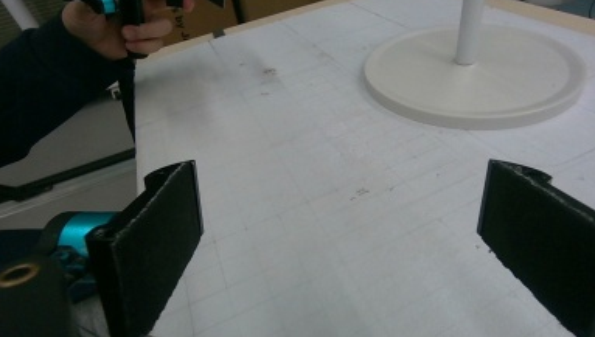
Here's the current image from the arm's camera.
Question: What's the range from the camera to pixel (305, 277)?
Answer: around 20.7 centimetres

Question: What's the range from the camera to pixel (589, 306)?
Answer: around 6.3 centimetres

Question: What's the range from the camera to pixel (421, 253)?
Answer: around 20.5 centimetres

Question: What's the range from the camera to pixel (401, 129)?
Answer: around 29.7 centimetres

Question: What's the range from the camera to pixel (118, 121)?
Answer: around 168.2 centimetres

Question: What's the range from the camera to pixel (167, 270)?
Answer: around 7.9 centimetres

